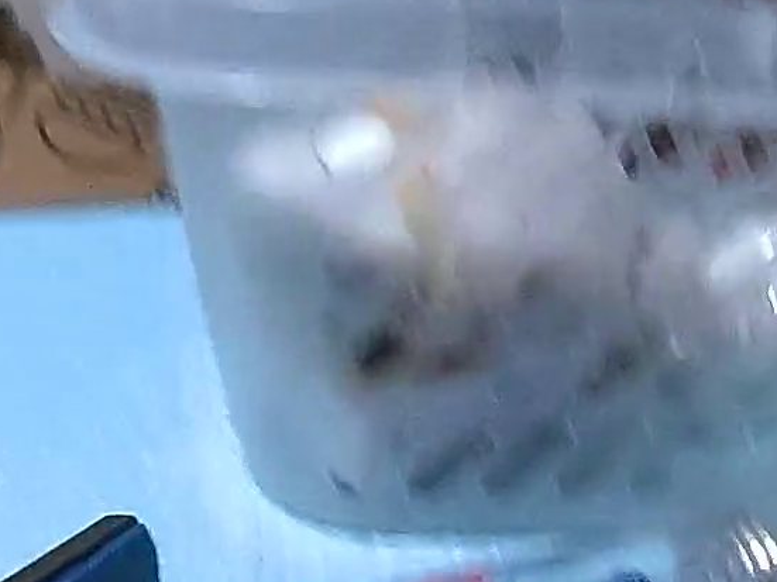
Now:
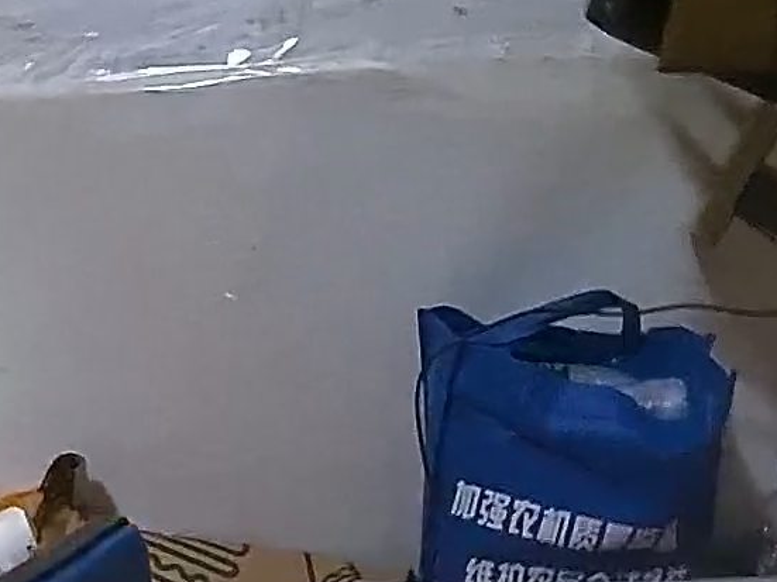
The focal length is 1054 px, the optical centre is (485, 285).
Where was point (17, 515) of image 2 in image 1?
out of view
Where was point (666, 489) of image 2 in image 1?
hidden
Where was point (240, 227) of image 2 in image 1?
out of view
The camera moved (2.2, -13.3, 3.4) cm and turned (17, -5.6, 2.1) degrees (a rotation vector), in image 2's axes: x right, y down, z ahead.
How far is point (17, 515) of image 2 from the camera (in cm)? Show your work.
Match in image 1: out of view, so can't triangulate
Depth by eye ≈ 90.3 cm
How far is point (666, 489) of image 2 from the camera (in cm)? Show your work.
Match in image 1: hidden, so can't triangulate
Depth by eye ≈ 81.4 cm
